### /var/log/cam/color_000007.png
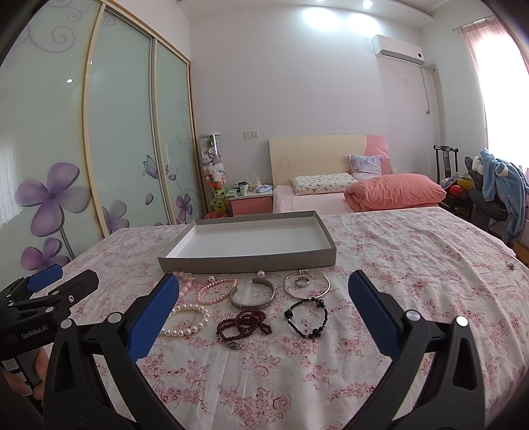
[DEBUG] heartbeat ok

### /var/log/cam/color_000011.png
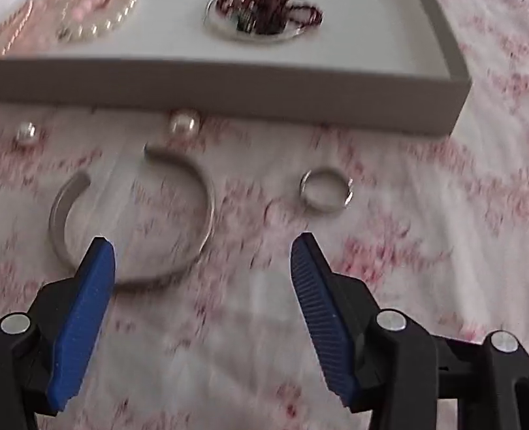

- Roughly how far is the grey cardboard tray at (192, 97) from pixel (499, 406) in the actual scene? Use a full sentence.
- The distance from the grey cardboard tray at (192, 97) to pixel (499, 406) is 0.167 m.
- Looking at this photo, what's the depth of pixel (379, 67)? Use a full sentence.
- The z-distance from the camera to pixel (379, 67) is 0.208 m.
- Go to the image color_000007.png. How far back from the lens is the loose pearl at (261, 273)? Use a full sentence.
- Looking through the camera, the loose pearl at (261, 273) is about 0.327 m away.
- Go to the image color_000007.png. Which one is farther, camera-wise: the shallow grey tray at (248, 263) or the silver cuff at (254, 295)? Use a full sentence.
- Of the pair the shallow grey tray at (248, 263) and the silver cuff at (254, 295), the one farther out is the shallow grey tray.
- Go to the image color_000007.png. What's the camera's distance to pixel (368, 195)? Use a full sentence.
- From where the picture was taken, pixel (368, 195) is about 1.167 m away.
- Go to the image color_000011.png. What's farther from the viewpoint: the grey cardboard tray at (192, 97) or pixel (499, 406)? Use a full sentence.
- Comparing pixel (499, 406) and the grey cardboard tray at (192, 97), the more distant object is the grey cardboard tray at (192, 97).
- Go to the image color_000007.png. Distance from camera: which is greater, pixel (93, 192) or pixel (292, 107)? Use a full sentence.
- Between pixel (93, 192) and pixel (292, 107), the greater distance from the camera belongs to pixel (292, 107).
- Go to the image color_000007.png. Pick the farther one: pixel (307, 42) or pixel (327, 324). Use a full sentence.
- Ranking pixel (307, 42) and pixel (327, 324) by depth, the farther comes out as pixel (307, 42).
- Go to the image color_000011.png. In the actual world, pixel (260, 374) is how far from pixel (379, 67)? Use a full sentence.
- The distance from pixel (260, 374) to pixel (379, 67) is 0.168 m.
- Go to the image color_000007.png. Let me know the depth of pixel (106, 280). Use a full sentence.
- Measured from the camera, pixel (106, 280) is 0.329 m away.
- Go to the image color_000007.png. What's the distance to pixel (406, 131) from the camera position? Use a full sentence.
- Pixel (406, 131) sits 2.108 m from the camera.
